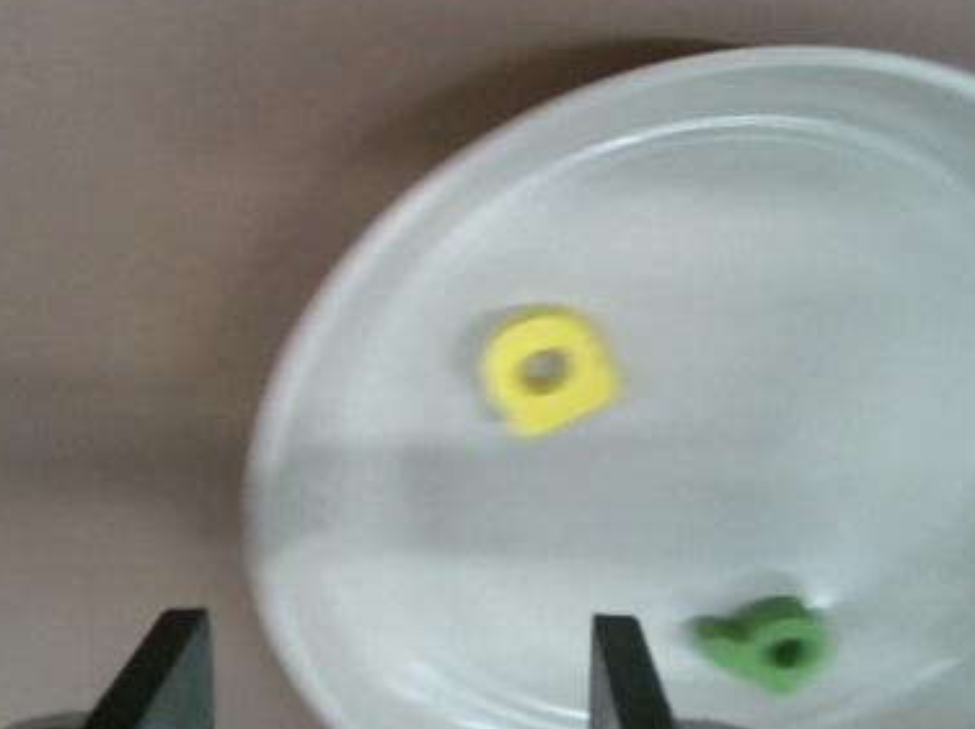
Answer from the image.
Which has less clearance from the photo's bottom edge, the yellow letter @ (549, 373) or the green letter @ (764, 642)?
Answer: The green letter
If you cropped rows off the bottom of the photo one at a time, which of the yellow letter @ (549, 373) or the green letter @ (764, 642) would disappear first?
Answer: The green letter
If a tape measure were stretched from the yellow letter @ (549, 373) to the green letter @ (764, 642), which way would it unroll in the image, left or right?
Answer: Right
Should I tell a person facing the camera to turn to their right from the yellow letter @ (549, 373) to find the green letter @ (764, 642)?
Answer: No
